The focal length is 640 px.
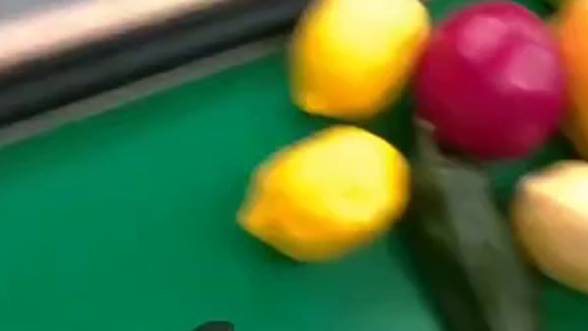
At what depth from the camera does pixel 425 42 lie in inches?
11.12

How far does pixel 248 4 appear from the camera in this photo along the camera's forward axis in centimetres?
30.0

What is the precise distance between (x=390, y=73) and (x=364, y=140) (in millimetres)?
35

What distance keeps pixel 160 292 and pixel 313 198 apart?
0.260ft

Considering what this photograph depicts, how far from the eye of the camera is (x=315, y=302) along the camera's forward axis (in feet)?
0.92

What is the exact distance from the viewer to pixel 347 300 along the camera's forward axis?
28.1 centimetres

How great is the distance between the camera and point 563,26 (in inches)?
11.31

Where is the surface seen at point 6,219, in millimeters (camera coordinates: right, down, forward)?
(-115, 23, 272)

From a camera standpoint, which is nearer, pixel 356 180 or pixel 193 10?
pixel 356 180

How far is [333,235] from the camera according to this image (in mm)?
250

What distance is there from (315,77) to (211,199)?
0.07 metres

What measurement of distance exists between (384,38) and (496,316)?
0.415 feet

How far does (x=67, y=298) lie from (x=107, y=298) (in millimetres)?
15

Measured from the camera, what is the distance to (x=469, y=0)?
1.106 ft

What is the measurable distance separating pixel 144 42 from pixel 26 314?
123 millimetres

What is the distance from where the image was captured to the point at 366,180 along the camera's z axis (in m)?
0.25

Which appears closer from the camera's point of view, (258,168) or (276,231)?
(276,231)

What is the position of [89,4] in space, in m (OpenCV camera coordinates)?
(-0.087, -0.068, 0.297)

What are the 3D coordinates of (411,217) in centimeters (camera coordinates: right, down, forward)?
(5.3, 2.3, 27.9)

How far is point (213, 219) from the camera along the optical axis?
0.932 feet

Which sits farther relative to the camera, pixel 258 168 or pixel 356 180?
pixel 258 168
